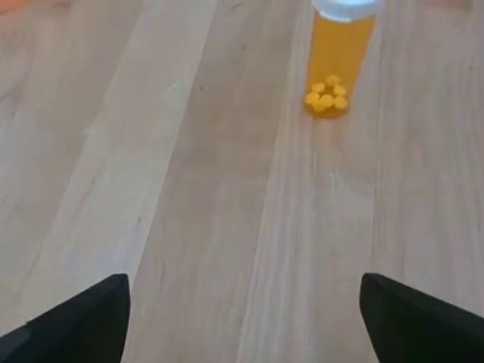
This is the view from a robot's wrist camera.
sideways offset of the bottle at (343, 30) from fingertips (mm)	39 to the right
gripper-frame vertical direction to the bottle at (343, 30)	up
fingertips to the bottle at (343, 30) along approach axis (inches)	2.6
